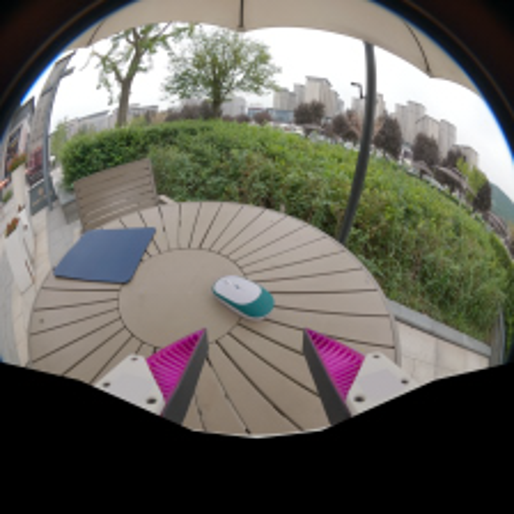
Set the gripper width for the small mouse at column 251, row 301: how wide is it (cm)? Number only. 4.7
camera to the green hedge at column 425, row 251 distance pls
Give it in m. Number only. 1.286
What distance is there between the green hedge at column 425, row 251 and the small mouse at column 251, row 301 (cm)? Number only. 179.8
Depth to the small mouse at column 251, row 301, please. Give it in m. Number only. 0.282
